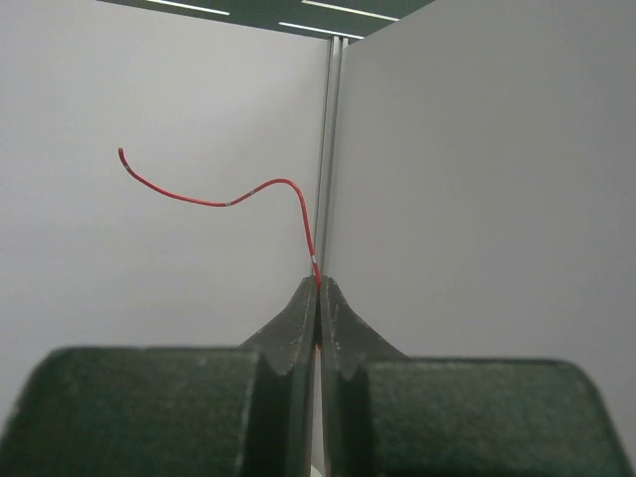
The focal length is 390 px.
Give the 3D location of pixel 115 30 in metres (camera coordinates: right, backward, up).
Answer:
(-0.333, -0.627, 0.349)

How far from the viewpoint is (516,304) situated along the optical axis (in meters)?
0.424

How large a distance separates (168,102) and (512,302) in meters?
0.626

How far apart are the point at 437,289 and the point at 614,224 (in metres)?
0.226

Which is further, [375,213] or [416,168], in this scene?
[375,213]

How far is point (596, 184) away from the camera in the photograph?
351mm

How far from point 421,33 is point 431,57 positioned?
50 mm

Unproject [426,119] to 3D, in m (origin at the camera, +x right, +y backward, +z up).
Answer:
(0.158, -0.569, 0.182)

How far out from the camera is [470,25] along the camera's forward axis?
1.615 ft

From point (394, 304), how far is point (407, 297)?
4.0cm

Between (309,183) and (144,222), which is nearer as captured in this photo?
(144,222)

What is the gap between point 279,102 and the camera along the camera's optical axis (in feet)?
2.447

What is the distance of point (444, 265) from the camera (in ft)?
1.693

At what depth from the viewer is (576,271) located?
14.41 inches

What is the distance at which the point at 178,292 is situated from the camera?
76.2 cm

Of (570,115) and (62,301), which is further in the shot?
(62,301)

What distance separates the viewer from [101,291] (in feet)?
2.335

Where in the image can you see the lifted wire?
(218,204)
